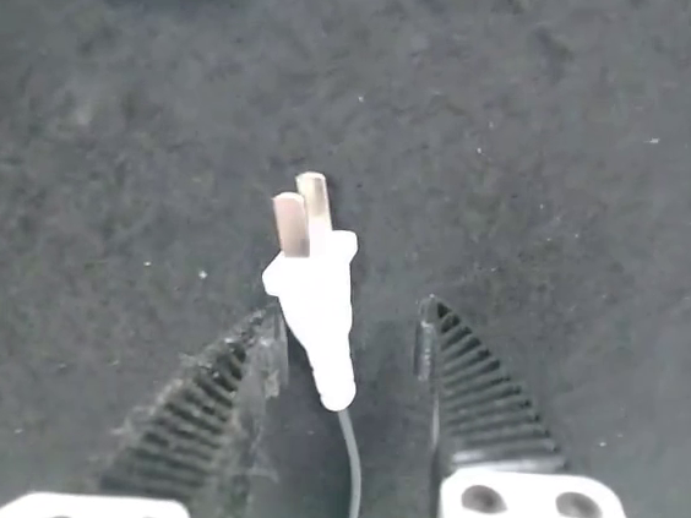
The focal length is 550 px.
Q1. Which lies at a shorter distance from the camera: the white two-prong plug at (x=315, y=290) or point (x=228, y=483)?
A1. point (x=228, y=483)

Q2. camera to point (x=600, y=261) distance pls
(in centimetres)
A2. 14.5

Q3. Who is nearer to the camera, point (x=670, y=307) or point (x=145, y=390)?
A3. point (x=145, y=390)

Q4. Estimate the distance between the camera and point (x=230, y=154). (in centimetres)
A4. 11.7

Q5. how far the white two-prong plug at (x=315, y=290) from point (x=145, y=390)
(in centimetres)
A5. 4.7

Q6. What depth would a depth sensor at the camera report for point (x=65, y=306) (centimetres)?
A6. 11.7

Q7. how far away is point (x=12, y=224) from the camera in this shot
(in centimetres)
A7. 11.1

